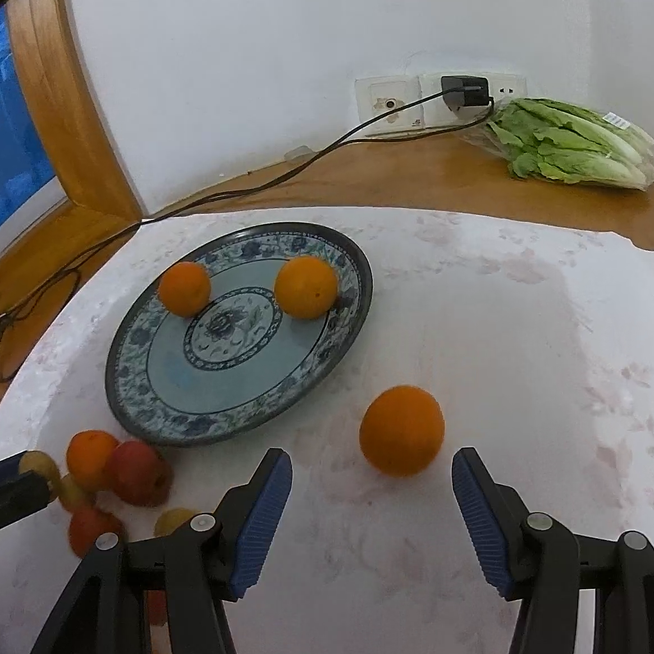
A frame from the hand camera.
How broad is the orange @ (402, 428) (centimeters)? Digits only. 3.0
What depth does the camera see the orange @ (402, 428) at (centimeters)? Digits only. 12.0
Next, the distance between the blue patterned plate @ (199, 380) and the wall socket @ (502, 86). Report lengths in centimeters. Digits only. 55.1
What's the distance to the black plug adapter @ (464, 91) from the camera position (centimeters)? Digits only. 31.1
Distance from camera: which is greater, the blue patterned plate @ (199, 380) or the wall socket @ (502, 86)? wall socket
